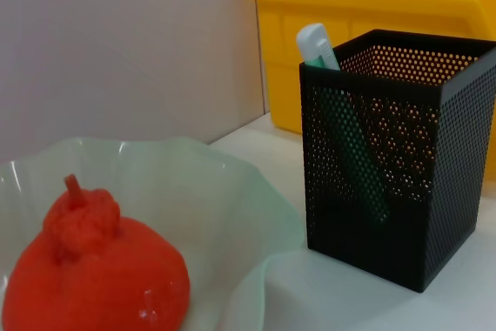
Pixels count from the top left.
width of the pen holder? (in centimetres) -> 9.7cm.
